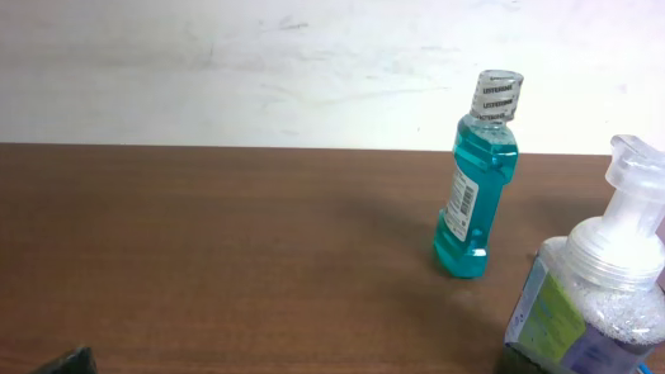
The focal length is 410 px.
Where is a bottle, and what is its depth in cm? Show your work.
Position in the image: (486, 152)
Endpoints: (459, 277), (502, 71)
Size in the image = √((502 - 459)² + (277 - 71)²) = 210 px
True size ≈ 17.6 cm
Distance from the camera = focal length · true size / size in the image = 410 · 17.6 / 210 = 34.4 cm
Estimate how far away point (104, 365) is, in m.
0.300
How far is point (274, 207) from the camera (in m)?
0.487
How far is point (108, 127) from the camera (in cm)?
63.2
